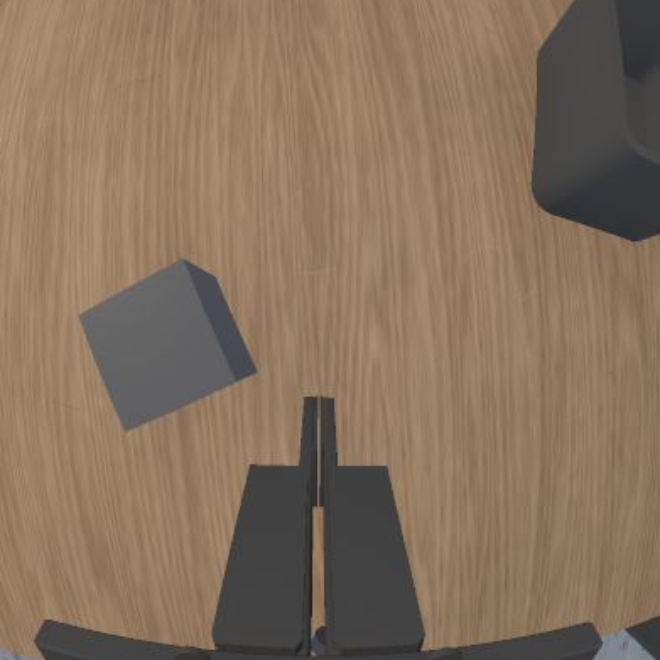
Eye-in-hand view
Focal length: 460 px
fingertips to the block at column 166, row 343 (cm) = 5.5
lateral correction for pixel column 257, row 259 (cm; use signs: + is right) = -2.4
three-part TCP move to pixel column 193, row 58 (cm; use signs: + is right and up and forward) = [-5.8, +14.0, +7.6]
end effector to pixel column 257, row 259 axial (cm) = 4.5
